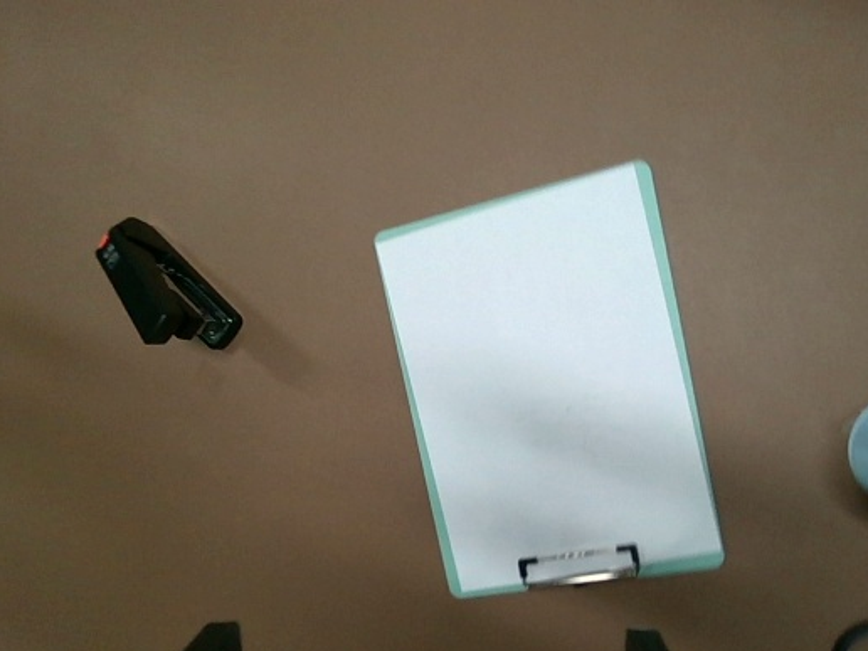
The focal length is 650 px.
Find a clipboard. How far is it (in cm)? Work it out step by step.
Location: (535, 315)
Endpoints: (510, 197), (592, 580)
Size in pixels = sqrt((592 - 510)**2 + (580 - 197)**2) = 392 px
Real size ~ 30.5 cm
Depth = focal length * real size / size in pixels = 650 * 30.5 / 392 = 50.6 cm
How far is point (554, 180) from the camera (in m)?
0.492
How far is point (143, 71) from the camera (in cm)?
56.7
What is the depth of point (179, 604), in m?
0.619
